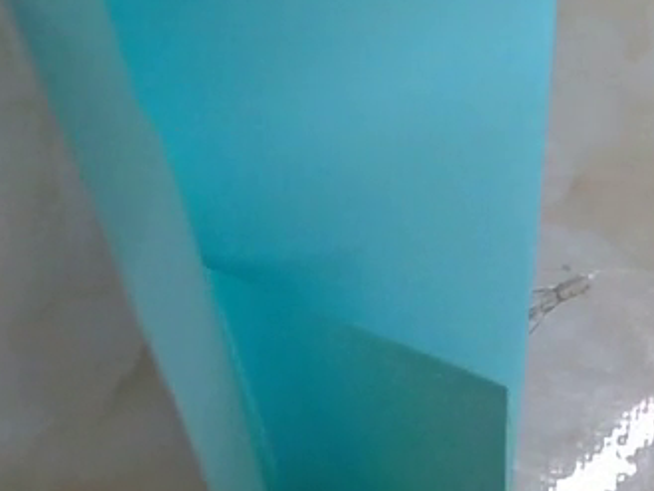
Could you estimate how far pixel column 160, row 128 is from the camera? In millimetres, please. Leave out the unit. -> 102
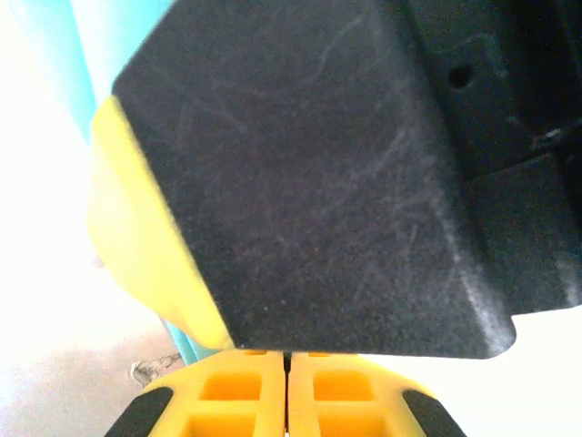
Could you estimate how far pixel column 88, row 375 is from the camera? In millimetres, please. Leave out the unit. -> 76
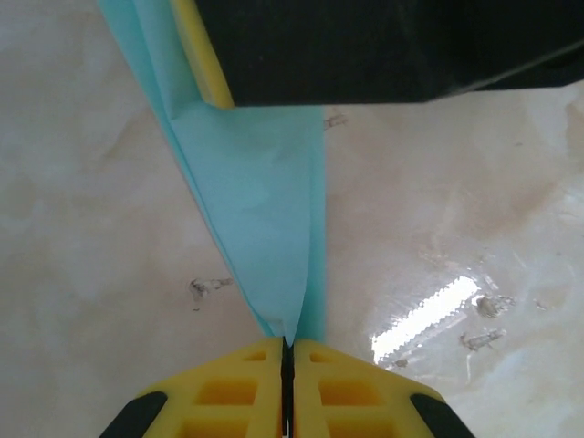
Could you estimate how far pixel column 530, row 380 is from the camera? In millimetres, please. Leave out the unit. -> 103
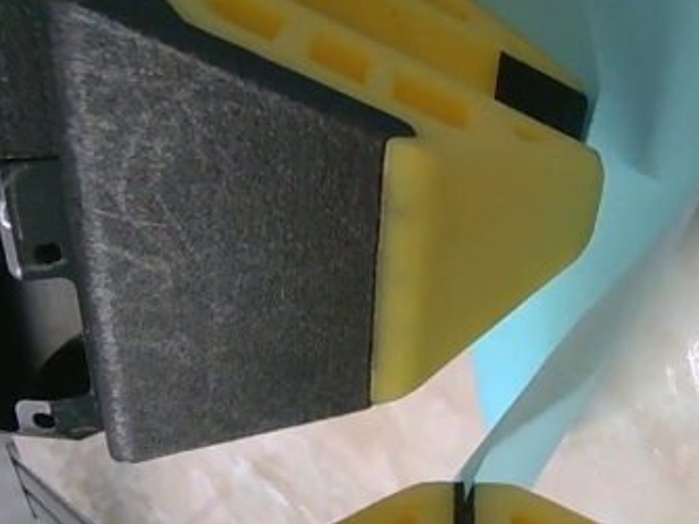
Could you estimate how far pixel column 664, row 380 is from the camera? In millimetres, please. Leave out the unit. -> 135
